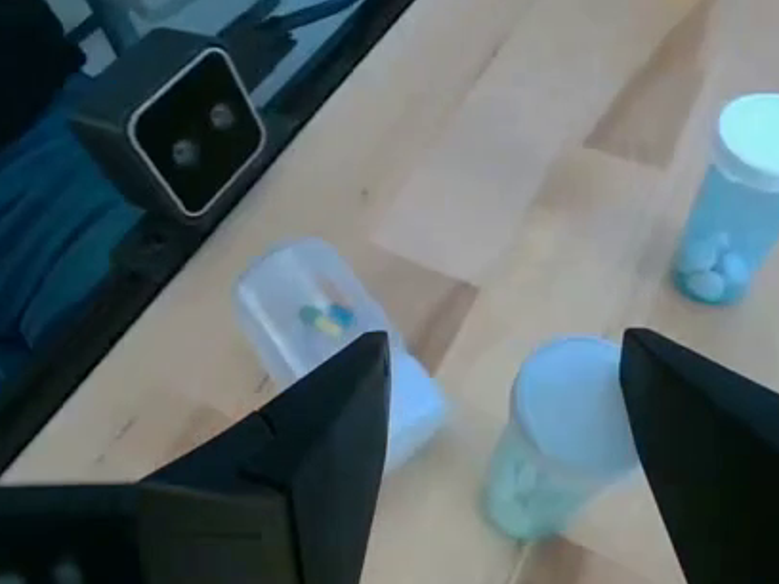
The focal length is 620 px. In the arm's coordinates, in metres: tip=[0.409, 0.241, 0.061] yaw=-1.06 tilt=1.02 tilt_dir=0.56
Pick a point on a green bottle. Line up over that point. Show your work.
Green bottle: at (552, 438)
Spot straight below the gripper: (517, 371)
Offset right in the image ≈ 0.004 m
Offset up in the image ≈ -0.013 m
Image right, in the arm's axes = (cos(yaw), sin(yaw)) = (cos(-1.06), sin(-1.06)) = (0.489, -0.872)
Image up, in the arm's axes = (-sin(yaw), cos(yaw)) = (0.872, 0.489)
Move = offset right * image right + offset up * image up = 0.004 * (0.489, -0.872) + (-0.013) * (0.872, 0.489) = (-0.009, -0.010) m
New position = tip + move = (0.409, 0.241) + (-0.009, -0.010) = (0.400, 0.231) m
Distance to move = sqrt((-0.009)^2 + (-0.010)^2) = 0.013 m
Lined up already (within 0.02 m)? 0.013 < 0.02, so yes
